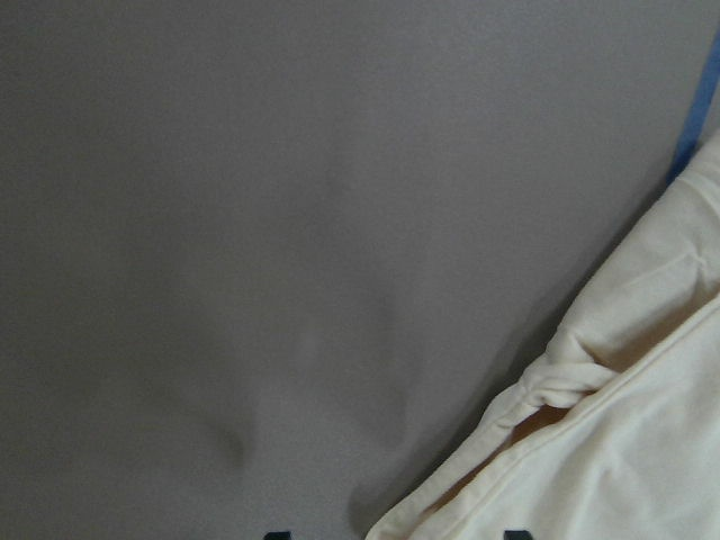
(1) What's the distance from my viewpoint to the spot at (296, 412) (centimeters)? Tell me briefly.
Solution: About 17.3 centimetres.
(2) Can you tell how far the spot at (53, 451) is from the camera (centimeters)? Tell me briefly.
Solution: It's 15.2 centimetres away.
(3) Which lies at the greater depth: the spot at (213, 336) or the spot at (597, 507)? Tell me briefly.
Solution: My answer is the spot at (597, 507).
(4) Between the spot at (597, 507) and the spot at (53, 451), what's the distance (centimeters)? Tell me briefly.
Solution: Close to 18.4 centimetres.
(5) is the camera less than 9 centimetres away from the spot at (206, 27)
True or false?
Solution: False.
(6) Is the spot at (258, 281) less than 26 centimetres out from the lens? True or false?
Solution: True.
